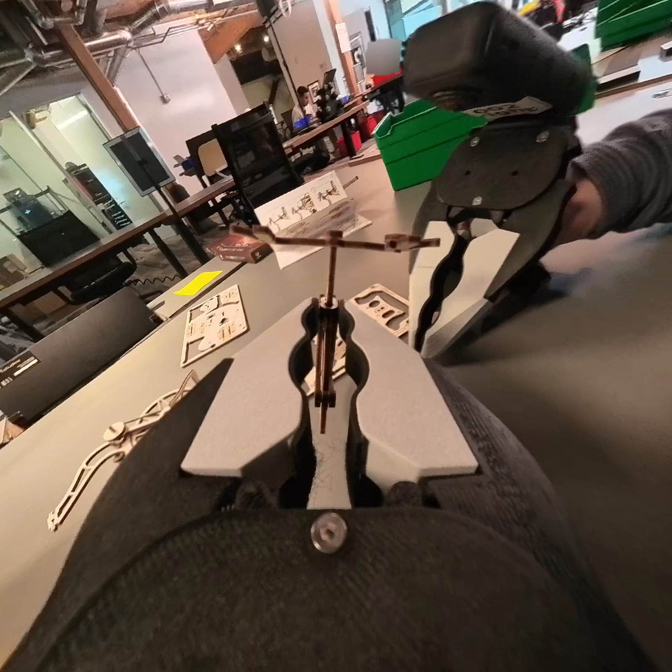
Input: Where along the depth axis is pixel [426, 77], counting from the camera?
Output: The depth is 5 in.
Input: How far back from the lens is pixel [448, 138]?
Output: The depth is 18 in.
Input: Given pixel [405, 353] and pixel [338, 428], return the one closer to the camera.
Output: Pixel [405, 353] is in front.
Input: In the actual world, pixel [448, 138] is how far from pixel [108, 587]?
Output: About 23 in apart.
